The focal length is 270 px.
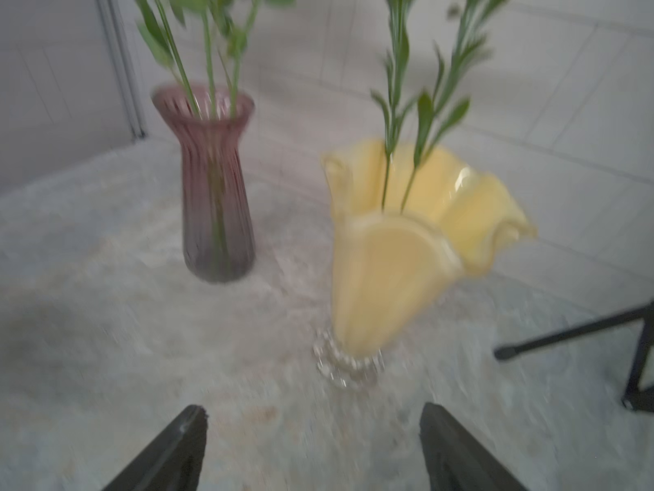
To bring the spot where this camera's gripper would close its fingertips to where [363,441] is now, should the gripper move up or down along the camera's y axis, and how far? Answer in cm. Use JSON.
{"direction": "down", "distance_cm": 14.1}

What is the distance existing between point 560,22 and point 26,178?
91.6 centimetres

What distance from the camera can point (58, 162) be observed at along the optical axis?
57.6cm

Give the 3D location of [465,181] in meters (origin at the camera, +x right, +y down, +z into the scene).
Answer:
(0.114, -0.049, 0.236)

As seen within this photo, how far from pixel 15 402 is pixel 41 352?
51mm

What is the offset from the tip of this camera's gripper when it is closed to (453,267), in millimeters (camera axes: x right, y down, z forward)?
(74, -42, 64)

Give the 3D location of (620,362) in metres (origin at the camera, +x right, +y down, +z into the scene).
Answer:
(0.438, 0.163, 0.427)

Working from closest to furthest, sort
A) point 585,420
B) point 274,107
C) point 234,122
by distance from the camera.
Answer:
point 234,122
point 585,420
point 274,107

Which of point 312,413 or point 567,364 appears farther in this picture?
point 567,364

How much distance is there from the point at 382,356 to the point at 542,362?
23.8cm

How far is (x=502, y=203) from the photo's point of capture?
195 mm

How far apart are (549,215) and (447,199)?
13.03 inches

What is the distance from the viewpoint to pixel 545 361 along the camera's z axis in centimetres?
40.6

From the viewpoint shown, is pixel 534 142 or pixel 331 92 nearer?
pixel 534 142

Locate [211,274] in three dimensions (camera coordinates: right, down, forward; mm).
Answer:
(-169, 40, 393)

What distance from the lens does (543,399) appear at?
0.36 meters

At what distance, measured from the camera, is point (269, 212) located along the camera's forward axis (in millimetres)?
552

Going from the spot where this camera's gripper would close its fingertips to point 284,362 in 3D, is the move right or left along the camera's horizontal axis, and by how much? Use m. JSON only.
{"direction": "left", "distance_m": 0.049}

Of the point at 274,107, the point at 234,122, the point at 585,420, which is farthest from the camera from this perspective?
the point at 274,107

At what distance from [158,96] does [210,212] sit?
0.415 feet

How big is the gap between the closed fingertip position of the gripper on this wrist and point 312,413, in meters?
0.24

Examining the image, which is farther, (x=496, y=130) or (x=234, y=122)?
(x=496, y=130)

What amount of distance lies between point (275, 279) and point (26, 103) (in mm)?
581

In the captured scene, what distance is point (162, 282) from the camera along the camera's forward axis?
15.37 inches

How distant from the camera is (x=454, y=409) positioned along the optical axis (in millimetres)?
331

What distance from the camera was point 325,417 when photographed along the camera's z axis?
300mm

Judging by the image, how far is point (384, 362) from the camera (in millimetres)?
358
